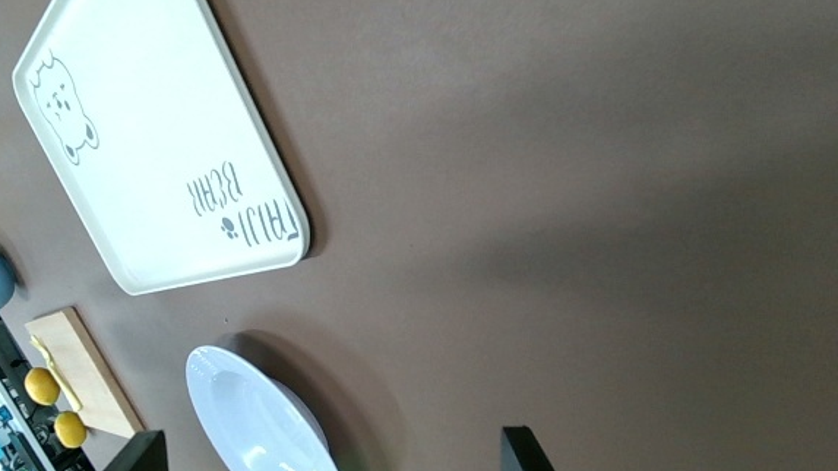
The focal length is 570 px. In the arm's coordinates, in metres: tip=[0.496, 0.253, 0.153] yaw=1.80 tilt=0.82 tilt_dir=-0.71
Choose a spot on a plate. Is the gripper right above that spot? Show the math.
Plate: pixel (261, 429)
Spot straight below the gripper: (564, 224)
Gap right in the image ≈ -0.255 m
Gap up in the image ≈ -0.338 m
Image right, in the arm's axes = (cos(yaw), sin(yaw)) = (cos(1.80), sin(1.80)) = (-0.227, 0.974)
Image up, in the arm's axes = (-sin(yaw), cos(yaw)) = (-0.974, -0.227)
Move = gap right × image right + gap up × image up = -0.255 × (-0.227, 0.974) + (-0.338) × (-0.974, -0.227) = (0.387, -0.172) m
Goal = tip + move = (0.496, 0.253) + (0.387, -0.172) = (0.883, 0.081) m
Distance to move = √(0.387² + (-0.172)²) = 0.424 m
Lined up (within 0.02 m)? 0.424 ≥ 0.02, so no
